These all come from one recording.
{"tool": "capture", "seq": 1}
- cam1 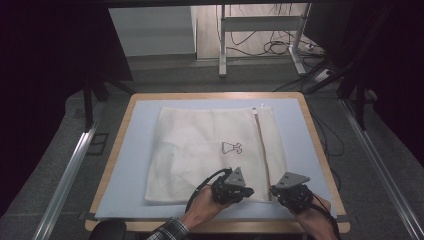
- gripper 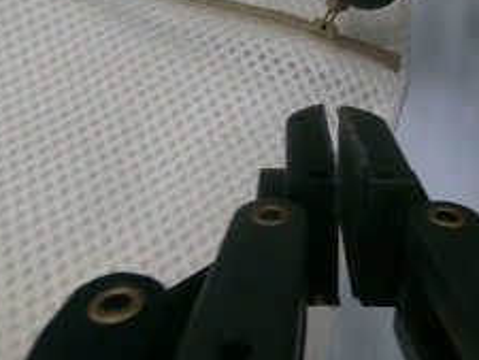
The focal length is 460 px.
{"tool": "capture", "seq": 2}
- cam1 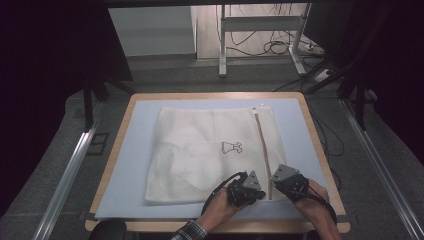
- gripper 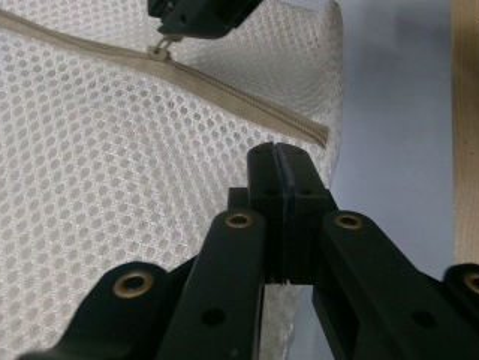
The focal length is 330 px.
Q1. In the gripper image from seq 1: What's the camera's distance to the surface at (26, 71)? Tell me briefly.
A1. 0.154 m or so.

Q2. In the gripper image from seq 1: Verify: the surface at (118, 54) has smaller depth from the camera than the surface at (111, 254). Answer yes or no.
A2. no

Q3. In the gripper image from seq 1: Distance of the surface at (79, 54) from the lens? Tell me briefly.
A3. I'd say 0.157 m.

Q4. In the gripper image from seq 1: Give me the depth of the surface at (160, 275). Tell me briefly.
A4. 0.122 m.

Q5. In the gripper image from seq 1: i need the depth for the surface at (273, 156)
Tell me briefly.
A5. The camera is 0.139 m from the surface at (273, 156).

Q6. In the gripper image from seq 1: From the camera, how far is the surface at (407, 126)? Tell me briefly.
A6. About 0.152 m.

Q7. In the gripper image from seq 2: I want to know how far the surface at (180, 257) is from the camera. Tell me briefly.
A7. The camera is 0.090 m from the surface at (180, 257).

